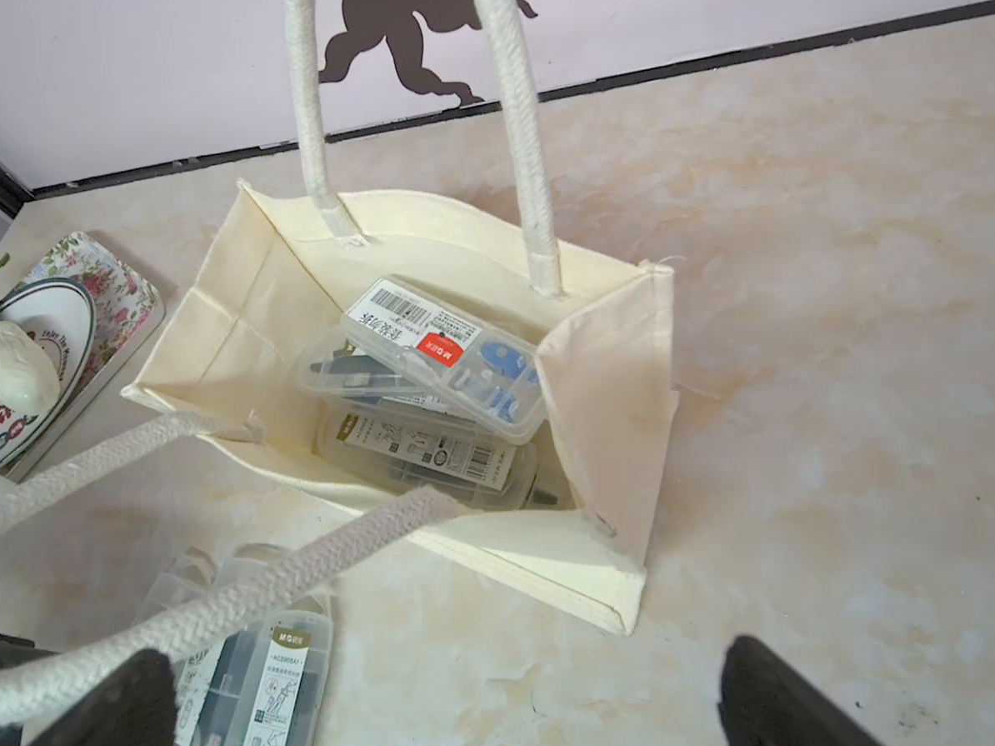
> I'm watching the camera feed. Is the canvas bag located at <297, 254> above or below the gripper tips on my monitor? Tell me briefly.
The canvas bag located at <297, 254> appears above the gripper tips in the picture.
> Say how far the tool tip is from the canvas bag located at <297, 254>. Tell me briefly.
About 0.27 meters.
